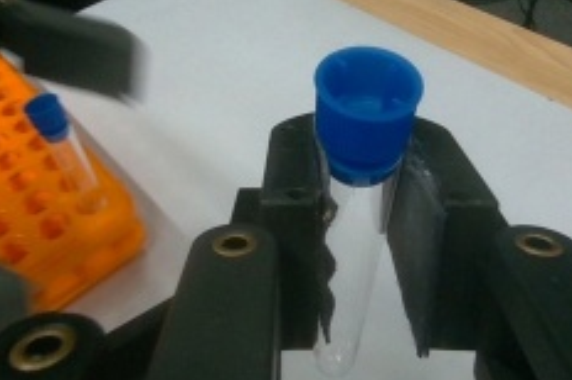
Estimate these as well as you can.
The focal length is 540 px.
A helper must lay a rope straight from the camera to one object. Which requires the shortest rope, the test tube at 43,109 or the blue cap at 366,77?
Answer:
the blue cap
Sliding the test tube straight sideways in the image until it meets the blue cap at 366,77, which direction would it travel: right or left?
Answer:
right
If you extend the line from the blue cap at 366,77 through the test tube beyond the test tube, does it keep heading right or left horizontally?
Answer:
left
